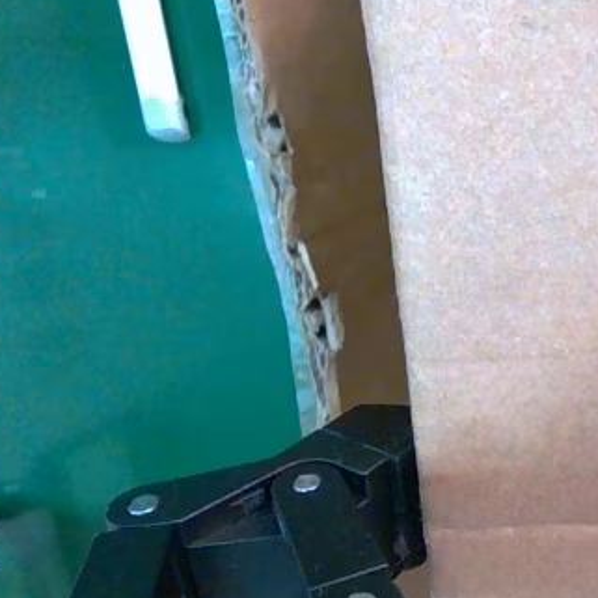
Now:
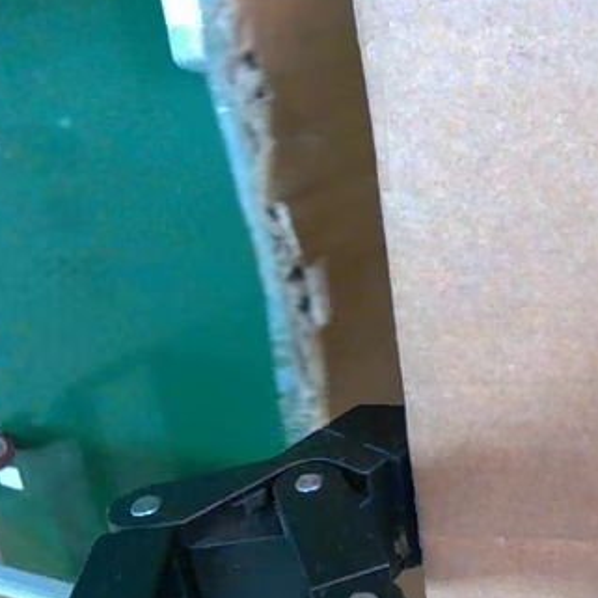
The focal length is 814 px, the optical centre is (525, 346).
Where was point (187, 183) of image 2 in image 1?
[159, 248]
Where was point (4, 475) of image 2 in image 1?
out of view
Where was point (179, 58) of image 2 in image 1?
[153, 129]
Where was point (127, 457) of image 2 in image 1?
[101, 523]
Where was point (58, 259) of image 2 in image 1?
[31, 328]
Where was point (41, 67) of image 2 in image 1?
[15, 142]
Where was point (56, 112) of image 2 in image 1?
[30, 184]
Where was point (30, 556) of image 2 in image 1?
out of view
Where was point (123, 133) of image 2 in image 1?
[96, 202]
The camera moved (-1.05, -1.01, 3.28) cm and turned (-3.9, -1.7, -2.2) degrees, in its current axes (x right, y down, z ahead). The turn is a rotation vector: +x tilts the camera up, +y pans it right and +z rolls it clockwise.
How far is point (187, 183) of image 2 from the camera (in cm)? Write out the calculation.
Same point in image 1: (159, 248)
Lens distortion: small
With the camera's turn undone = (159, 248) rotated by (3.9, 1.7, 2.2) degrees = (189, 179)
Parallax in y = 179 − 183 = -4 px, too small to triangulate
Depth ≈ 122.2 cm
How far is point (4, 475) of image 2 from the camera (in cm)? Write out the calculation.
Same point in image 1: out of view, so can't triangulate
Depth ≈ 180.6 cm
